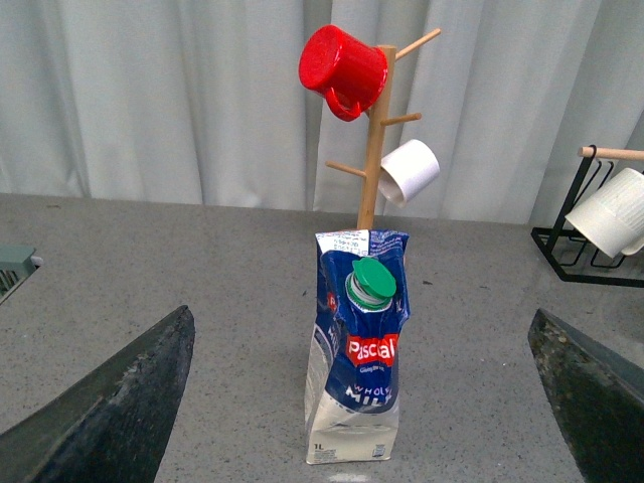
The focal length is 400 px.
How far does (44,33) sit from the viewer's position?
58.7cm

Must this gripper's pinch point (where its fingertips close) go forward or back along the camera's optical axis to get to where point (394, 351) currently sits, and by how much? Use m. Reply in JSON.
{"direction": "forward", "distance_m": 0.148}

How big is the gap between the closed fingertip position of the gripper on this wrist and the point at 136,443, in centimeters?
5.6

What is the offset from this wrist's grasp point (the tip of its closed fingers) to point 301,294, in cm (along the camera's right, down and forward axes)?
(-3.7, 4.2, 42.7)

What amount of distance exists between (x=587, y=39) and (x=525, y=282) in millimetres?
347

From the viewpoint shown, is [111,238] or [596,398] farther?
[111,238]

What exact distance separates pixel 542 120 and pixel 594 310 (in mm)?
293

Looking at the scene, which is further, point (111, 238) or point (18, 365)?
point (111, 238)

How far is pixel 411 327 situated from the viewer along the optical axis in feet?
1.603

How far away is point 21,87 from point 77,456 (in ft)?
2.475

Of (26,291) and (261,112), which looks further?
(261,112)

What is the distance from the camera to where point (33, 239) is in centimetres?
60.0

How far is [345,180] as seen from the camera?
682 mm

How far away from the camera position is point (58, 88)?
626 mm

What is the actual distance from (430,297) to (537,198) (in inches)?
12.95

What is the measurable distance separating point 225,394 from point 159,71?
47.3 cm

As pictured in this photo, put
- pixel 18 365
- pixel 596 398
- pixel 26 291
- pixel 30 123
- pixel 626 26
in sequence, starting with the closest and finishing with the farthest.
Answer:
pixel 596 398
pixel 18 365
pixel 26 291
pixel 626 26
pixel 30 123

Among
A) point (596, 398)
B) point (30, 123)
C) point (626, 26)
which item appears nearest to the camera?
point (596, 398)

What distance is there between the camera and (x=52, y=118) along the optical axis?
65.1 centimetres

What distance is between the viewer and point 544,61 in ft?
1.869

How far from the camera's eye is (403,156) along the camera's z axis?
0.518 m

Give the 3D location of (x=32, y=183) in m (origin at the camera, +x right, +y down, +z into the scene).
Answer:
(-0.512, -0.114, 0.705)

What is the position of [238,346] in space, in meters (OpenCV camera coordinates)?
(-0.092, 0.110, 0.448)

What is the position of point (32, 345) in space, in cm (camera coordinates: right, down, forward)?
(-31.5, 10.6, 43.3)

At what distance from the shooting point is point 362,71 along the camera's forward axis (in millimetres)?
414

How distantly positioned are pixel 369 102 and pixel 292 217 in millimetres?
292

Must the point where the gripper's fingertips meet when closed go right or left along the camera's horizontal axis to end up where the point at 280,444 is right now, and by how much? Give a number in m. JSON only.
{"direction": "left", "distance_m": 0.047}
